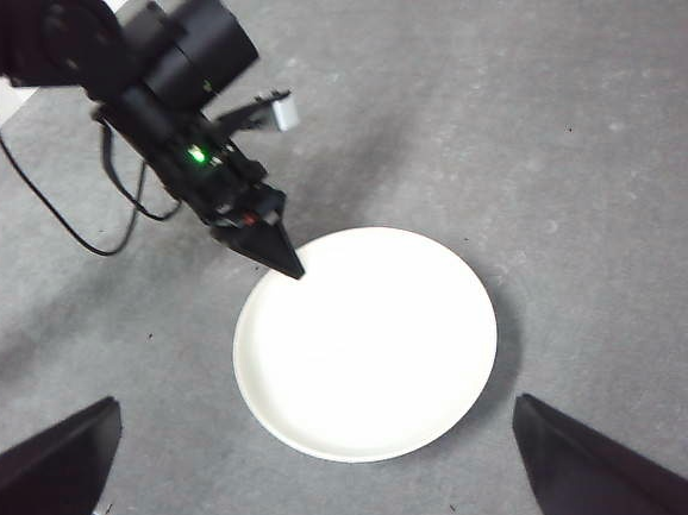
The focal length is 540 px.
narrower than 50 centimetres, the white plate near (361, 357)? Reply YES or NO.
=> YES.
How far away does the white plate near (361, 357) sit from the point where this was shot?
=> 43.9 centimetres.
